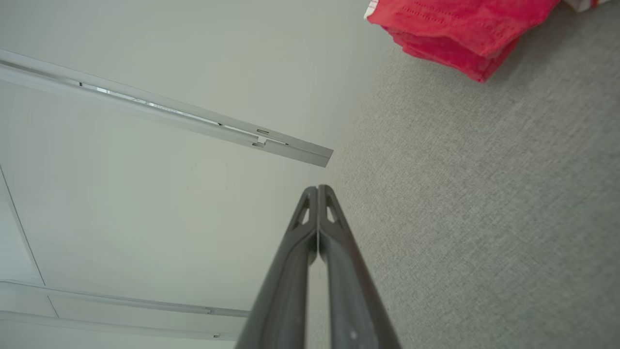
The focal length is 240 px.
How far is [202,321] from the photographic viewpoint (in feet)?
4.13

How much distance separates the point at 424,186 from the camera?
19.8cm

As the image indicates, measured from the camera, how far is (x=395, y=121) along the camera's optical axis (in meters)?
0.26

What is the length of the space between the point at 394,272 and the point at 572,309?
0.12m

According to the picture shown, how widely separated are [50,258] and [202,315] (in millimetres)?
737

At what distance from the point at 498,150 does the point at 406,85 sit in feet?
0.47

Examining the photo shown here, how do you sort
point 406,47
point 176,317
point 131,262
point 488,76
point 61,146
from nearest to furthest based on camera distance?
1. point 488,76
2. point 406,47
3. point 61,146
4. point 131,262
5. point 176,317

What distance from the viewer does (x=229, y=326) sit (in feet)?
4.21

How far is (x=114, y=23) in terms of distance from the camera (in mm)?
558

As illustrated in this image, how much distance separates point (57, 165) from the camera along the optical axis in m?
0.76

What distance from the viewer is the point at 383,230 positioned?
0.762 feet

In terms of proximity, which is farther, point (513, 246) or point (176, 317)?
point (176, 317)

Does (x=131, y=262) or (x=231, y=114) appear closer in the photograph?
(x=231, y=114)

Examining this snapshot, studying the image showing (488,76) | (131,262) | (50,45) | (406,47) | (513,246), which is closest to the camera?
(513,246)

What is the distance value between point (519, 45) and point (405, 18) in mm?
76

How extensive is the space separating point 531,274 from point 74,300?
1635mm

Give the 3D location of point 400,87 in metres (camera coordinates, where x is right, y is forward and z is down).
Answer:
(0.104, 0.272, -0.099)

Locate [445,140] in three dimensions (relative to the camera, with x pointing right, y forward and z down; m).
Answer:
(0.109, 0.190, -0.026)

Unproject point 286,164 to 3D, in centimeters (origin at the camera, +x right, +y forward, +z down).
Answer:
(-7.8, 81.2, -3.0)

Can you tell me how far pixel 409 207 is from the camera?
207 millimetres

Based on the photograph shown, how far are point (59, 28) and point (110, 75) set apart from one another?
0.15 m

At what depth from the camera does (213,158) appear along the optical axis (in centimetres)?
78.1

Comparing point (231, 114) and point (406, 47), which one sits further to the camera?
point (231, 114)
